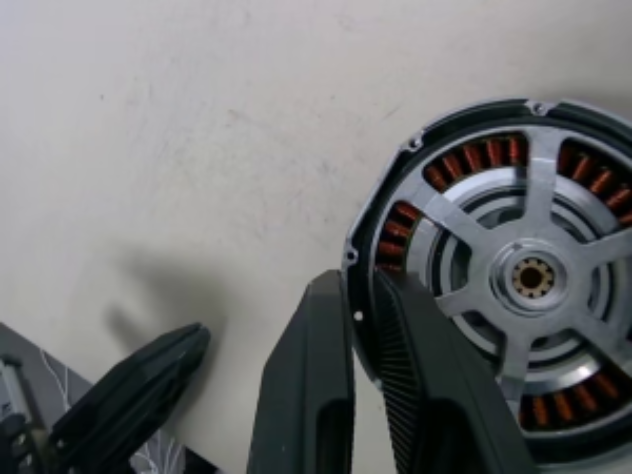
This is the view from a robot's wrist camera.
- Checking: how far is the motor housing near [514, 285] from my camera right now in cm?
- 9.0 centimetres.
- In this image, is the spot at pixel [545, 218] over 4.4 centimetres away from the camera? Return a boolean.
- True
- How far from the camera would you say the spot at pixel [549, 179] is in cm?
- 8.7 centimetres.
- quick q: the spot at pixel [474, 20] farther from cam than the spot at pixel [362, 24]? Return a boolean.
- False
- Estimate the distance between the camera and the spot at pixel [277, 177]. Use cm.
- 18.6 centimetres.
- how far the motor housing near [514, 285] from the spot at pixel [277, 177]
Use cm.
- 12.2 centimetres.
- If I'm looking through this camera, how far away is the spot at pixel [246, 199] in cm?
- 19.4 centimetres.
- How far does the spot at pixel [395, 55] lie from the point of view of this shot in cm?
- 16.5 centimetres.
